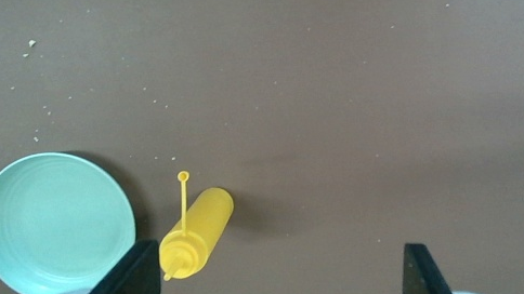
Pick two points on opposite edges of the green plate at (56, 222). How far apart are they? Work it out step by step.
Actual size ≈ 19.2 cm
Opposite edges: (1, 278), (102, 169)
Size in pixels = √((102 - 1)² + (278 - 169)²) = 149 px
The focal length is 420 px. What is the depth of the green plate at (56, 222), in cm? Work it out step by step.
Distance from the camera = focal length × actual size / size in pixels = 420 × 19.2 / 149 = 54.1 cm
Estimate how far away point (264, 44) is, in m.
0.52
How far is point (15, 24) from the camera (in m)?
0.52
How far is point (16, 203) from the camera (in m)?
0.53
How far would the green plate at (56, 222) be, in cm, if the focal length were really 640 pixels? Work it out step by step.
Distance from the camera = focal length × actual size / size in pixels = 640 × 19.2 / 149 = 82.5 cm
